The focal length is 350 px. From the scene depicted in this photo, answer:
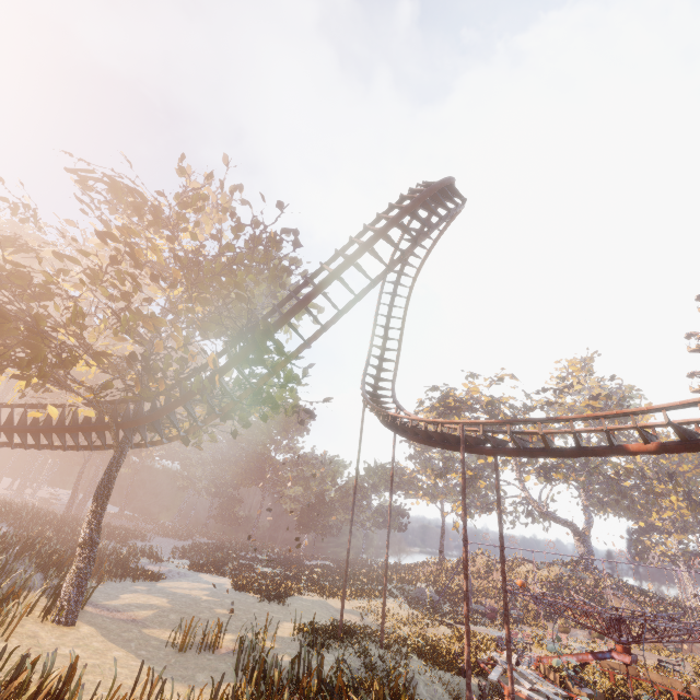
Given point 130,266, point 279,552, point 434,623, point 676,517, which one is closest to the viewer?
point 130,266

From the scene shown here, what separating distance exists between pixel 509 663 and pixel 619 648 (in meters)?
8.78

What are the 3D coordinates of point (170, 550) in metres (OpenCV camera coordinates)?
(-23.10, 25.77, 44.94)

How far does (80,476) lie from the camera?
4862 cm

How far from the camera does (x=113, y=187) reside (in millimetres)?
13805

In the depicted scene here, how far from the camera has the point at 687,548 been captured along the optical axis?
62.8 m

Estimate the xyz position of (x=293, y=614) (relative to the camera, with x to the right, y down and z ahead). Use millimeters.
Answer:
(-3322, 15577, 20641)

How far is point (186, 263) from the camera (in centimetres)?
1422

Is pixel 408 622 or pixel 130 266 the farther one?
pixel 408 622

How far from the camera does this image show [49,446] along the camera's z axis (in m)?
17.9

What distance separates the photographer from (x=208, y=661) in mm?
12578

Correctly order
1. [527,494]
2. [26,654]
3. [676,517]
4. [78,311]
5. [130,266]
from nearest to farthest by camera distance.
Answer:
[26,654], [78,311], [130,266], [527,494], [676,517]

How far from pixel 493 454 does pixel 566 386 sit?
192 feet

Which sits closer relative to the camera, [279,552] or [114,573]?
[114,573]

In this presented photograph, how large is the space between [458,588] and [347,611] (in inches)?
1041

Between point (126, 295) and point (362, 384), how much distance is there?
14124mm

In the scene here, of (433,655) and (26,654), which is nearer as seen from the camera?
(26,654)

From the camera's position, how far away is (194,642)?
14141 mm

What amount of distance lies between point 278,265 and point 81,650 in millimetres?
16334

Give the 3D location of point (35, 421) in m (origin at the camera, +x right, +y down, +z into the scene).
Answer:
(-15.74, 3.59, 17.52)

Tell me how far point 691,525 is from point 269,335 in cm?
8945

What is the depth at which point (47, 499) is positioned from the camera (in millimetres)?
74312

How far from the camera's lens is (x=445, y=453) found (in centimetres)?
7931
